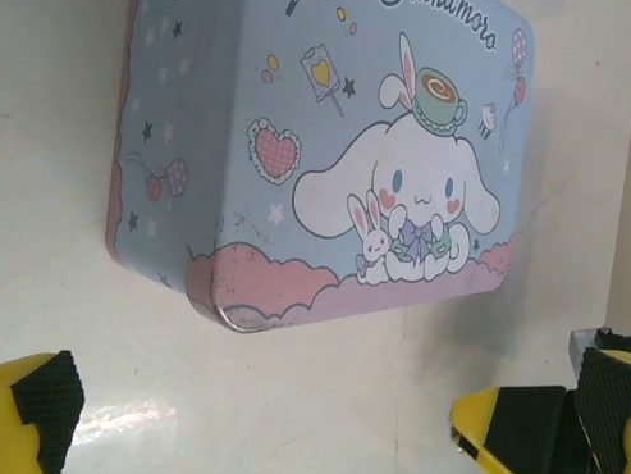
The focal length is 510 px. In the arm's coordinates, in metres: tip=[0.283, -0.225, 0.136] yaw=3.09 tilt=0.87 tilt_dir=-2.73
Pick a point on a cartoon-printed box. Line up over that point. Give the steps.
Cartoon-printed box: at (323, 121)
Going straight down, the gripper lands at: (79, 270)
Error right in the image ≈ 0.044 m
Error up in the image ≈ 0.049 m
Image right, in the arm's axes = (cos(yaw), sin(yaw)) = (cos(3.09), sin(3.09)) = (-0.999, 0.052)
Image up, in the arm's axes = (-sin(yaw), cos(yaw)) = (-0.052, -0.999)
Move = error right * image right + error up * image up = 0.044 * (-0.999, 0.052) + 0.049 * (-0.052, -0.999) = (-0.047, -0.047) m
New position = tip + move = (0.283, -0.225) + (-0.047, -0.047) = (0.236, -0.272) m
Distance to move = sqrt((-0.047)^2 + (-0.047)^2) = 0.066 m
Lined up already (within 0.02 m)? 0.066 >= 0.02, so no
